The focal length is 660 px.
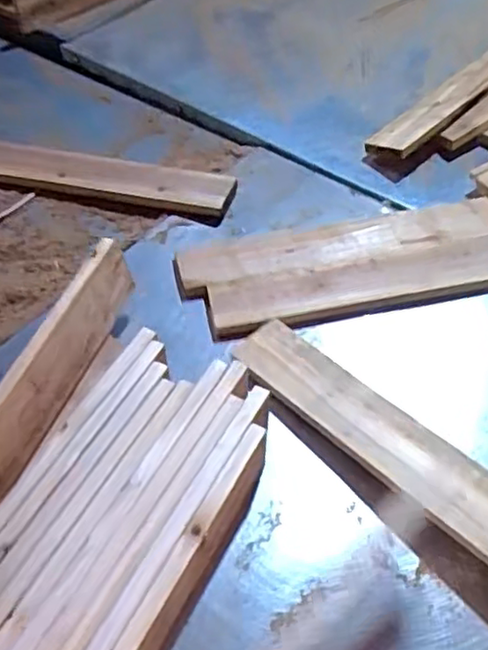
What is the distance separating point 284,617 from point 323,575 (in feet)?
0.184

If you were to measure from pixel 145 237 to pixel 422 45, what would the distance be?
744mm

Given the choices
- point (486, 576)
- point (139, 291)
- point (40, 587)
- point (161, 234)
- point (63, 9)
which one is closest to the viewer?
point (40, 587)

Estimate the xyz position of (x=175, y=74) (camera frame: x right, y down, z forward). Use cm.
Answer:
(-12.2, -45.2, 122.9)

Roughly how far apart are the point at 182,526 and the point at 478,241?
577 millimetres

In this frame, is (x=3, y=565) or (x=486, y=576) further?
(x=486, y=576)

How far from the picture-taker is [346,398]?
2.432ft

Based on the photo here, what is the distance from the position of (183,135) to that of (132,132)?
91mm

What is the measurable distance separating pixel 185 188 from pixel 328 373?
397 millimetres

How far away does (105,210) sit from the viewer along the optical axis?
1.019 meters

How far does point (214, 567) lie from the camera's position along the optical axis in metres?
0.655

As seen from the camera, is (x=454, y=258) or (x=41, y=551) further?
(x=454, y=258)

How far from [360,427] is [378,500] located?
83 mm

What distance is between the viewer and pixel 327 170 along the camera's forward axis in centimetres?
106.2

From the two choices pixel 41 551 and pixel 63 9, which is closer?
pixel 41 551

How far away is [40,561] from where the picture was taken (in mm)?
583

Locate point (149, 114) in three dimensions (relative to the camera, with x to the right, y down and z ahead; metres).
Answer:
(-0.165, -0.371, 1.204)

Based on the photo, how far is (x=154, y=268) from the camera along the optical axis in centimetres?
91.4

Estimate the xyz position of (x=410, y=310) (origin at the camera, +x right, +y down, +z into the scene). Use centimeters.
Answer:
(21.9, -1.9, 85.5)

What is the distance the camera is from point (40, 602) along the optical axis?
56.0cm

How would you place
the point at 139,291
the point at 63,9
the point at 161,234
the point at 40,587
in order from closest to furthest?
the point at 40,587, the point at 139,291, the point at 161,234, the point at 63,9

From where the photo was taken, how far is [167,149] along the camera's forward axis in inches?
44.74

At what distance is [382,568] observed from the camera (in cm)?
64.5
